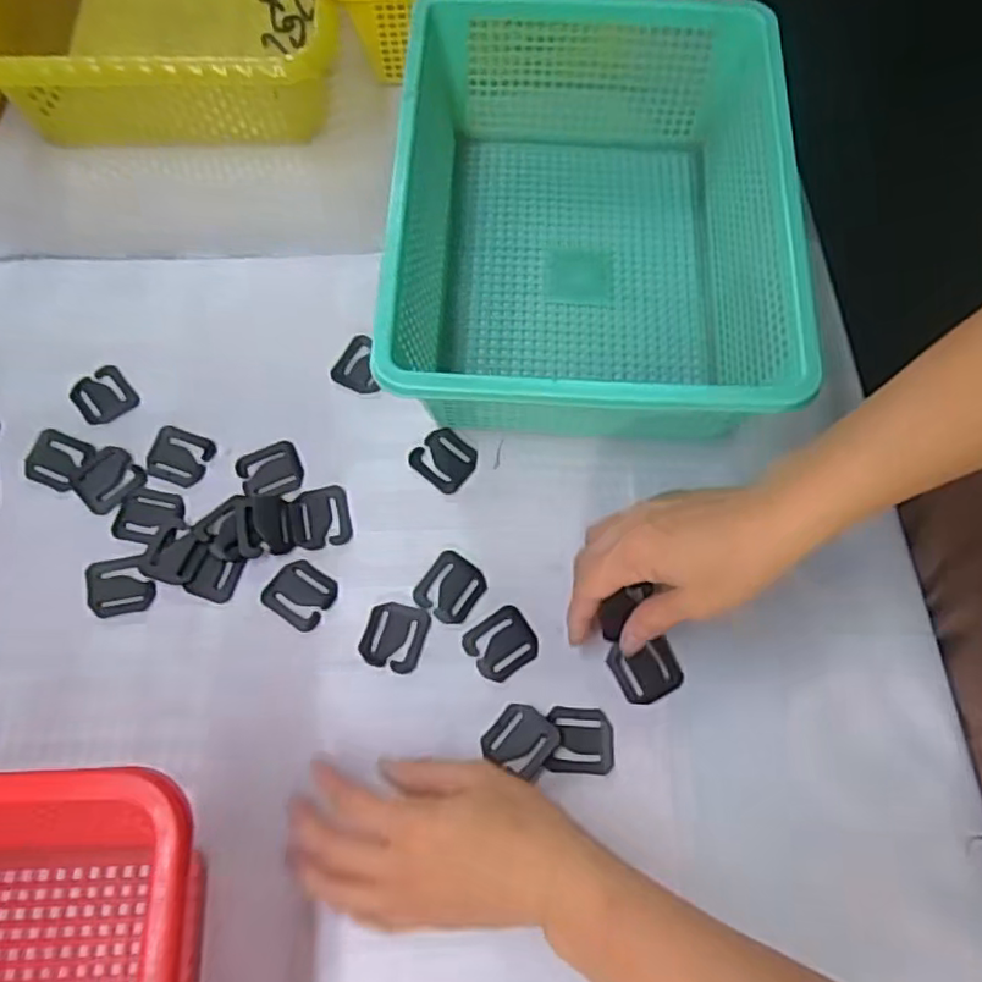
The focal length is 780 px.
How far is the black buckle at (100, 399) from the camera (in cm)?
51.1
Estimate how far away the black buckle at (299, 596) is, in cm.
46.8
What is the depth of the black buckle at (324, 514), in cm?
48.4
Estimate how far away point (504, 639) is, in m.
0.453
